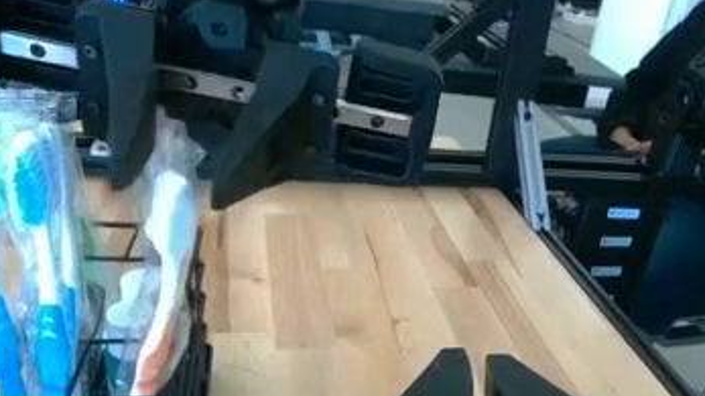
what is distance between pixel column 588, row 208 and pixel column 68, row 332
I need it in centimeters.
65.9 cm
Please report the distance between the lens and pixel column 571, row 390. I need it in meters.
0.434 m
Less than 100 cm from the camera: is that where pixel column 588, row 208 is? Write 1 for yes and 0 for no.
1
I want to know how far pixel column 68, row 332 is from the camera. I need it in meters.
0.267 m
